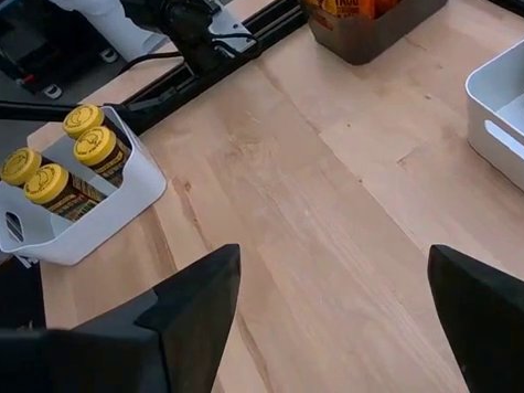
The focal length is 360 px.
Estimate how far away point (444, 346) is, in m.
0.307
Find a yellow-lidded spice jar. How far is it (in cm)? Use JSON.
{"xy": [57, 190], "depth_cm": 40.2}
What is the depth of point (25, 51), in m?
2.172
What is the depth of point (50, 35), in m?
2.237
